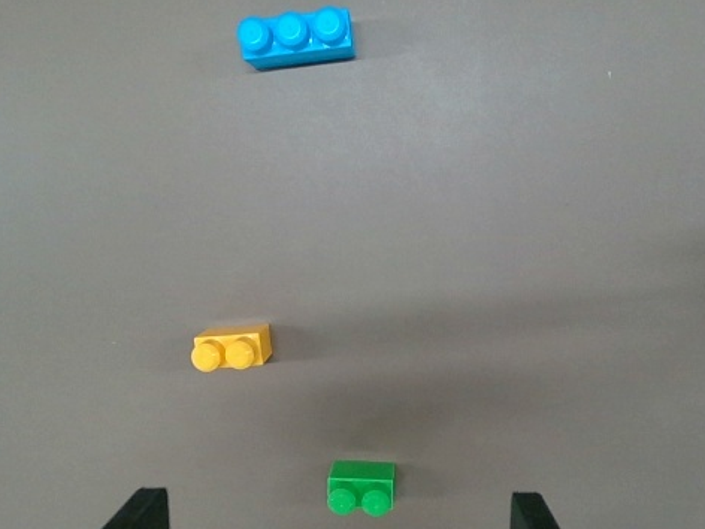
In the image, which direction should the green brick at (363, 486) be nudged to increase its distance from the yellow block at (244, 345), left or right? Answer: right
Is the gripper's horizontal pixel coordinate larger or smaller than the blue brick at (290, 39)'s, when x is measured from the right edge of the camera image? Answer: smaller
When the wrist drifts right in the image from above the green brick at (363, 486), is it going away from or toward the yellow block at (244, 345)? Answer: away from
